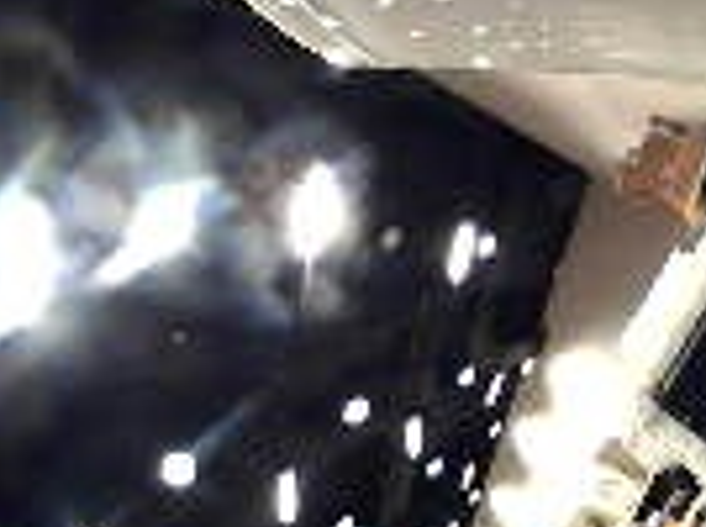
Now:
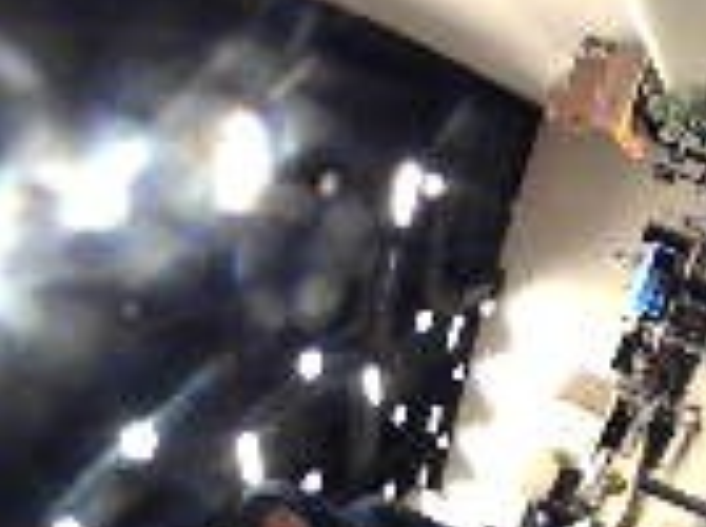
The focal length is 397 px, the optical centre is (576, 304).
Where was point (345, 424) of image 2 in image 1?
[381, 471]
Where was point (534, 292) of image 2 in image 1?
[576, 356]
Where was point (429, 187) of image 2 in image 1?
[482, 245]
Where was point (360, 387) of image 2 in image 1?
[401, 436]
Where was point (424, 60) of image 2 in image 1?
[483, 125]
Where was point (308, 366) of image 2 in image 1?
[352, 409]
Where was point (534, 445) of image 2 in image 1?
[569, 507]
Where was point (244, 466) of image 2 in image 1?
[281, 504]
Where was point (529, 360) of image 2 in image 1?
[568, 423]
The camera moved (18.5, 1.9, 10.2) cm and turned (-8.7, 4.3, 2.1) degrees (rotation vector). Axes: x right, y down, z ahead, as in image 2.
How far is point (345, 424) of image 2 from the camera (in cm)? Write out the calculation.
In image 1: (381, 471)
Lens distortion: too large to triangulate
Estimated depth: about 456.2 cm
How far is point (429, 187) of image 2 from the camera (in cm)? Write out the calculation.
In image 1: (482, 245)
Lens distortion: too large to triangulate
Estimated depth: about 449.9 cm
